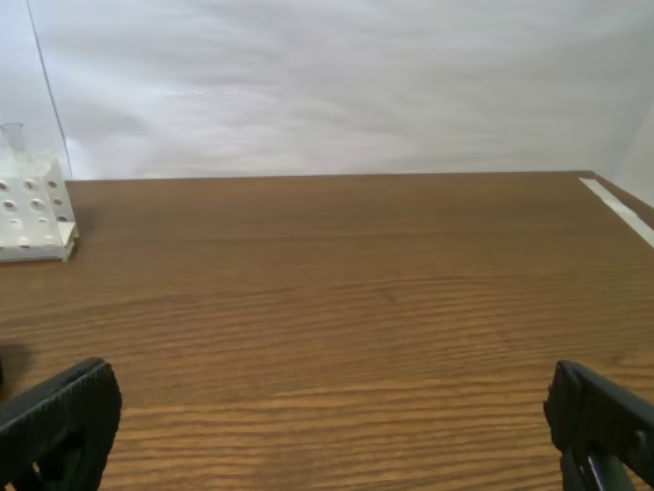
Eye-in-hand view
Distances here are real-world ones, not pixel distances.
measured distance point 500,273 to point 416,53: 30.8 cm
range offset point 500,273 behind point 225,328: 8.9 cm
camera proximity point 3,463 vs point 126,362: Point 3,463
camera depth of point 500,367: 34.5 cm
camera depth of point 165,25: 51.3 cm
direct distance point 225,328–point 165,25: 36.7 cm
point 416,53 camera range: 57.7 cm
